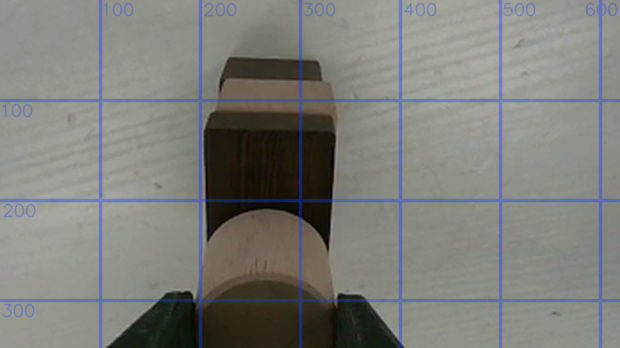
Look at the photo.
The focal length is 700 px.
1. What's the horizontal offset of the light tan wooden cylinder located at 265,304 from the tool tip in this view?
0.002 m to the right
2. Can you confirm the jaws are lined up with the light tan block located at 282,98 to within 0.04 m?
yep
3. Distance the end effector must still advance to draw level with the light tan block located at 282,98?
about 0.062 m
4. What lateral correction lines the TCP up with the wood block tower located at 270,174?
0.002 m to the right
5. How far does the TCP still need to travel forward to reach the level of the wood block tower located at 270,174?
about 0.036 m
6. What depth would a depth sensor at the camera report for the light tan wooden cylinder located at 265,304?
about 0.138 m
